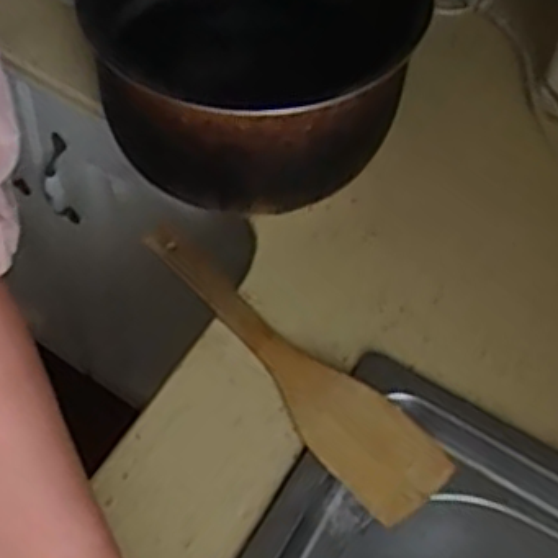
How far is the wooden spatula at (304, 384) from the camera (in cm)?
57.8
